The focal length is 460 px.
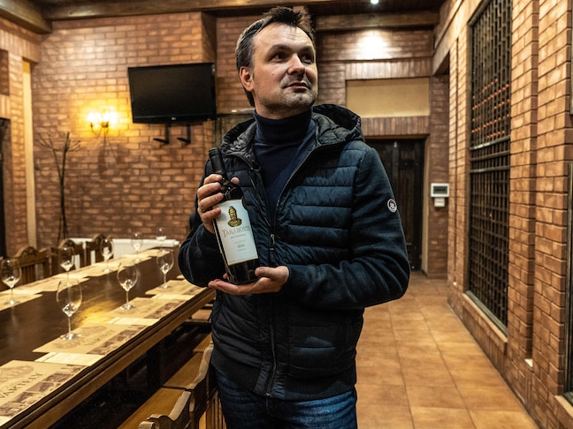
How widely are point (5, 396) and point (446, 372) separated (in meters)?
2.94

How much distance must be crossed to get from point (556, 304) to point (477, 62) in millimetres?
2598

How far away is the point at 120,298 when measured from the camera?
99.3 inches

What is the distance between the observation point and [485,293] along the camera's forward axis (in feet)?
12.8

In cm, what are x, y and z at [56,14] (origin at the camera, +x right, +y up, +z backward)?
(-292, 254, -587)

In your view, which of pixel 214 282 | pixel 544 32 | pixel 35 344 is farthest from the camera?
pixel 544 32

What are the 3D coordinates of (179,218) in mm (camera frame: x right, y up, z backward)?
(-1387, -51, -5970)

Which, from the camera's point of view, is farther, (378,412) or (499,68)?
(499,68)

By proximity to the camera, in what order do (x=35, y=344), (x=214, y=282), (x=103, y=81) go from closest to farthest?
(x=214, y=282) < (x=35, y=344) < (x=103, y=81)

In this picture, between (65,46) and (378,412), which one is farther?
(65,46)

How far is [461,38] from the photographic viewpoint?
15.1ft

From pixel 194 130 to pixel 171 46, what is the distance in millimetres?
1095

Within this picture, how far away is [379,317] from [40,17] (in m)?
5.57

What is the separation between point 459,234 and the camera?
185 inches

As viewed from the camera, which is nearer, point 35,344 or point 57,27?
point 35,344

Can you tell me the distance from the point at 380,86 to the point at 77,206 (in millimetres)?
4609

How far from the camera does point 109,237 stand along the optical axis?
607 cm

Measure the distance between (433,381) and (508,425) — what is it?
0.65 metres

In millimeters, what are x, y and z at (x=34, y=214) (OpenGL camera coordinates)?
(-3457, -6, -6329)

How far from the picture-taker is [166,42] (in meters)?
5.86

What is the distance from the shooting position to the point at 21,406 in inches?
50.4

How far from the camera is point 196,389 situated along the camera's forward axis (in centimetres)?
119

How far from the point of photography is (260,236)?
3.74ft
